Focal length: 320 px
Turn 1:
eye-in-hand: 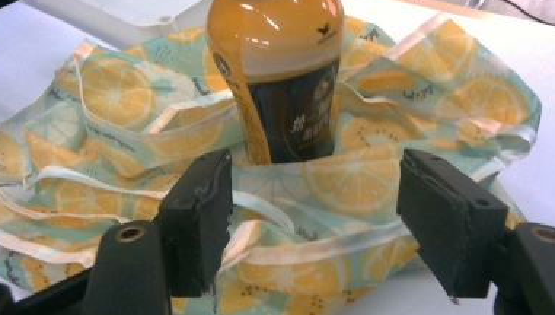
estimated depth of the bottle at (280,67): 124 mm
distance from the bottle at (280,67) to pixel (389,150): 79 mm
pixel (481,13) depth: 368 mm
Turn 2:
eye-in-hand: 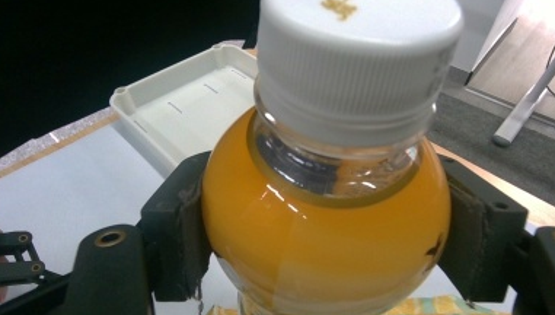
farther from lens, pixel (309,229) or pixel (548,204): pixel (548,204)
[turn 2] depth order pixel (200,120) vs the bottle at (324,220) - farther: pixel (200,120)
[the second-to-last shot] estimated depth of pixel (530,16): 1384 mm
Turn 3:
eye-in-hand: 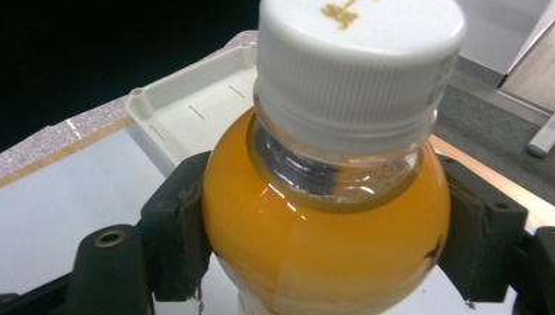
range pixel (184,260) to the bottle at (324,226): 33 mm
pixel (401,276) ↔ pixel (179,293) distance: 50 mm
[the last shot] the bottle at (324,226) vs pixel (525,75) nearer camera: the bottle at (324,226)
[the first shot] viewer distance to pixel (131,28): 321 mm
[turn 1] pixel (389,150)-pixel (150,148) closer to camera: pixel (389,150)
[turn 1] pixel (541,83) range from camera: 265 mm
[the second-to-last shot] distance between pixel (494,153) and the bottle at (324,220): 1455 mm
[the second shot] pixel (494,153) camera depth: 1235 mm
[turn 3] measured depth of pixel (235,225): 71 mm
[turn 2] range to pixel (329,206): 65 mm
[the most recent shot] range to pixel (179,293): 74 mm
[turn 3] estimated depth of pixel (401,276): 67 mm
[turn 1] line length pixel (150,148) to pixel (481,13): 402 mm
